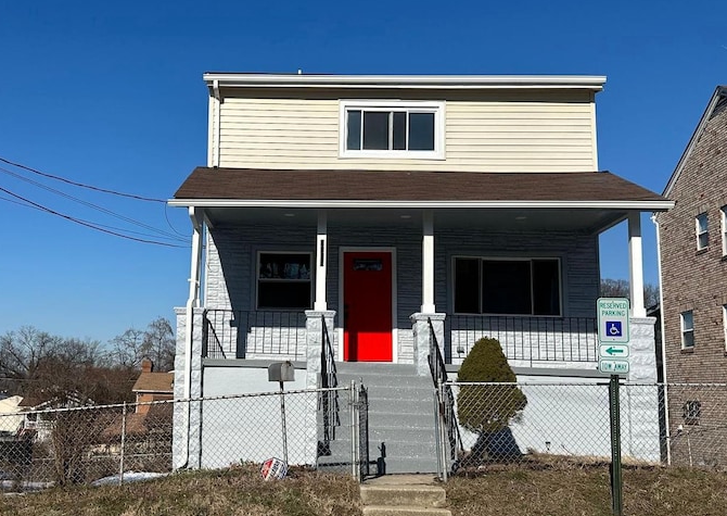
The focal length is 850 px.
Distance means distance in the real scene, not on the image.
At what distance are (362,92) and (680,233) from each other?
455 inches

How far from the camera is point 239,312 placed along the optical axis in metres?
15.1

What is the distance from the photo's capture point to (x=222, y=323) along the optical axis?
14.9 metres

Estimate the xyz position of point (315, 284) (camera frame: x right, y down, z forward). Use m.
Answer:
(-0.87, 0.46, 15.22)

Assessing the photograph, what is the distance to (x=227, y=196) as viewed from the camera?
1356cm

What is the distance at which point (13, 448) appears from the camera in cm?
1357

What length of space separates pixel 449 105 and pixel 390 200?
3.74 metres

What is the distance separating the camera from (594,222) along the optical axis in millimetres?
15073

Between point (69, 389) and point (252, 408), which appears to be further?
point (69, 389)

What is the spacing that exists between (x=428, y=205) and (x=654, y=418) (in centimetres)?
467

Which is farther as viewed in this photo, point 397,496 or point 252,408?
point 252,408

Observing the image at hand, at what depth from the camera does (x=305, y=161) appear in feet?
53.6

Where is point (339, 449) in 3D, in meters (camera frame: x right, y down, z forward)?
(-0.33, 2.51, 11.29)

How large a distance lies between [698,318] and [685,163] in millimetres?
4303

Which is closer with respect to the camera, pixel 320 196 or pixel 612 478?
pixel 612 478

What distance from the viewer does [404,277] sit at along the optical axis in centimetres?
1546

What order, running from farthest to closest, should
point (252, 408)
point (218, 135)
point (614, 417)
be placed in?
1. point (218, 135)
2. point (252, 408)
3. point (614, 417)

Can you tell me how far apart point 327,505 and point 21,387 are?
178ft

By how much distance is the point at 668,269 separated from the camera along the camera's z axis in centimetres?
2424

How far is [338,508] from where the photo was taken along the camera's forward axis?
8.72 m

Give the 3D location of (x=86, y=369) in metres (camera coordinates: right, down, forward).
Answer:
(-13.07, 5.26, 39.96)

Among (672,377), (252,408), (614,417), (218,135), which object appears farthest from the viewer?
(672,377)

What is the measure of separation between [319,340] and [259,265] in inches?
120
